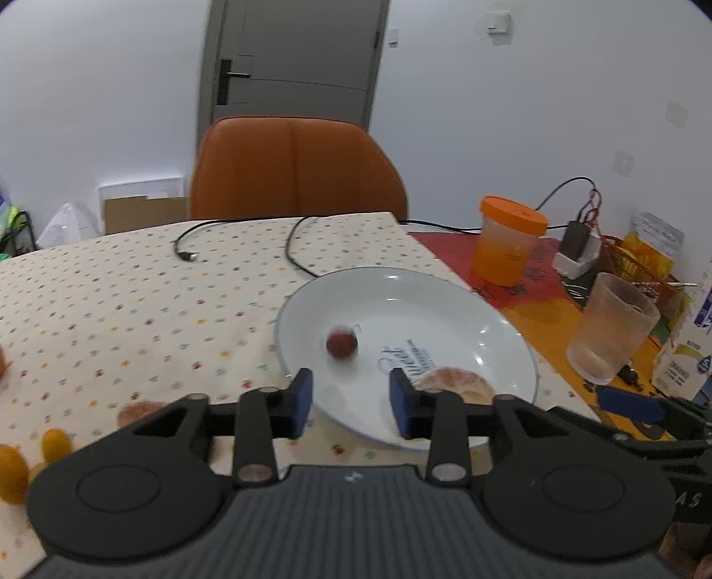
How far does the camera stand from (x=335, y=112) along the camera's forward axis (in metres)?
1.51

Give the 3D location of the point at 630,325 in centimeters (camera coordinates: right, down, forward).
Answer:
(26.3, 2.7, 23.2)

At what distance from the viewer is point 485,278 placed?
44.2 centimetres

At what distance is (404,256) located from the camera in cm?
45.5

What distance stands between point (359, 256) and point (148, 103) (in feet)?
4.74

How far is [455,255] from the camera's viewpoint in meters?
0.50

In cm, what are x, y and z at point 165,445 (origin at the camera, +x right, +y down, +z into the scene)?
(-4.3, 3.4, 6.2)

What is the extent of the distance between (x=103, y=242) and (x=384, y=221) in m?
0.45

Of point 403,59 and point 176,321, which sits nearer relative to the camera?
point 176,321

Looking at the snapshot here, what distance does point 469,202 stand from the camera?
107.9cm

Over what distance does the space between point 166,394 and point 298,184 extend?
53.6cm

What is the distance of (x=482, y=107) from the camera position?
0.92 metres

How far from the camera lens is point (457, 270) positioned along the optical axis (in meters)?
0.45

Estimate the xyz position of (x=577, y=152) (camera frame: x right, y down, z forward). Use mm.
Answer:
(583, -376, 656)

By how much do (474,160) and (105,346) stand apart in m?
1.13

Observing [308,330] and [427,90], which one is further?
[427,90]

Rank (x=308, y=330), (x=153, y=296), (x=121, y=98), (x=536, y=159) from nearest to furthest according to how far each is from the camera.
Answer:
1. (x=308, y=330)
2. (x=153, y=296)
3. (x=536, y=159)
4. (x=121, y=98)

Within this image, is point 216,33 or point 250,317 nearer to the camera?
point 250,317

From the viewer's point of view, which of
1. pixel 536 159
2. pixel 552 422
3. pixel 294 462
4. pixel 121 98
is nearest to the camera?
pixel 552 422

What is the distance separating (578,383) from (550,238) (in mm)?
552

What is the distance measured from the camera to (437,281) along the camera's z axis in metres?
0.33

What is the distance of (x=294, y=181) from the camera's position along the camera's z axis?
641 millimetres

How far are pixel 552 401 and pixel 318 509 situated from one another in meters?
0.28
